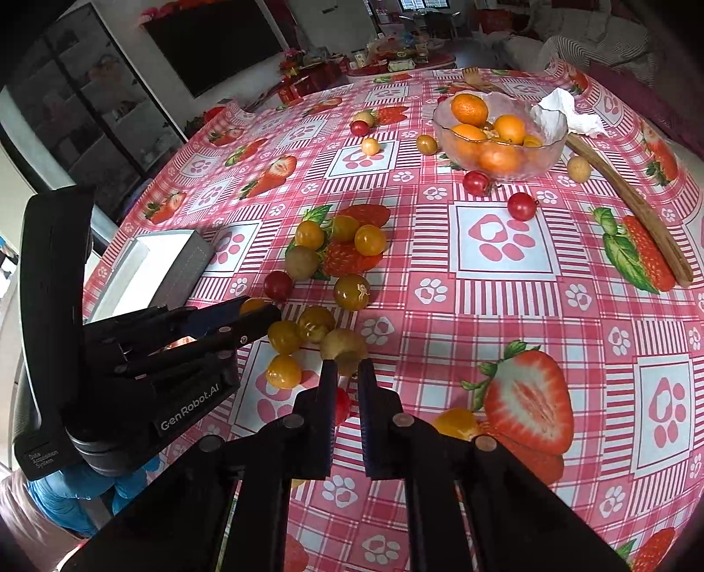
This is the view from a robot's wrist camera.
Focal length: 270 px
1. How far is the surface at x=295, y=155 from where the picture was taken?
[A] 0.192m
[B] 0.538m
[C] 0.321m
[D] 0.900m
[C]
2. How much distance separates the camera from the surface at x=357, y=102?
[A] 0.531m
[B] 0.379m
[B]
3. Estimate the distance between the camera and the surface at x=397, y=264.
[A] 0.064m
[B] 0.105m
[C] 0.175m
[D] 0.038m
[C]
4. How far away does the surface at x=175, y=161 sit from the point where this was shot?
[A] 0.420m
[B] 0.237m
[A]
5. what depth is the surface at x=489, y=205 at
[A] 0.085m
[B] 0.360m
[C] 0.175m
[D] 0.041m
[C]
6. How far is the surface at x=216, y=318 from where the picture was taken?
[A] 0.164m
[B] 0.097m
[A]
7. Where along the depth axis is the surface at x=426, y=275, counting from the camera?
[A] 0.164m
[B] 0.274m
[A]
